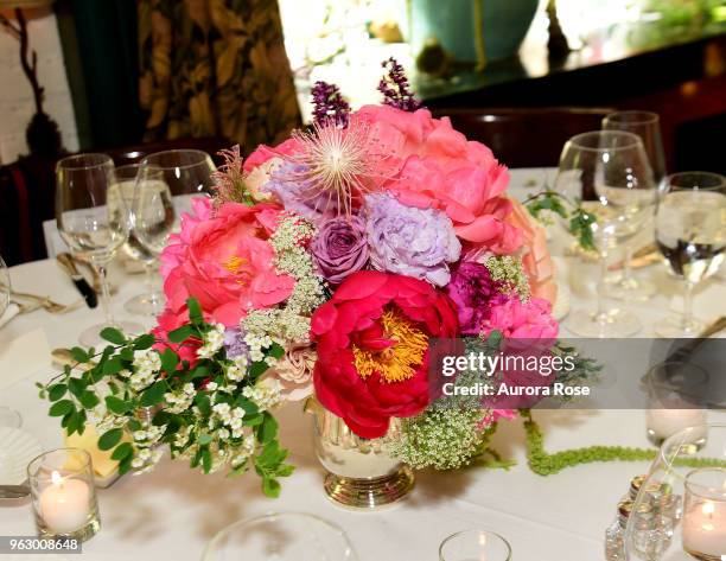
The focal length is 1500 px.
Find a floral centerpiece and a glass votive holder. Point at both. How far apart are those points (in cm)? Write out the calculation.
Floral centerpiece: at (326, 298), depth: about 114.8 cm
Glass votive holder: at (64, 495), depth: about 120.2 cm
Offset across the image: about 26.4 cm
Depth offset = 120.2 - 114.8 = 5.4 cm
Straight-line distance = sqrt(offset across the image^2 + depth offset^2) = sqrt(26.4^2 + 5.4^2) = 26.9 cm
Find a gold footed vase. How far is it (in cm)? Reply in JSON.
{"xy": [357, 465], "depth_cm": 122.1}
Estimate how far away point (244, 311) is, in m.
1.14
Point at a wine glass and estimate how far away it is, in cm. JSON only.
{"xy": [611, 206], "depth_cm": 151.2}
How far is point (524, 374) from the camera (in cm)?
117.2
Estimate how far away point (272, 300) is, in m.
1.12
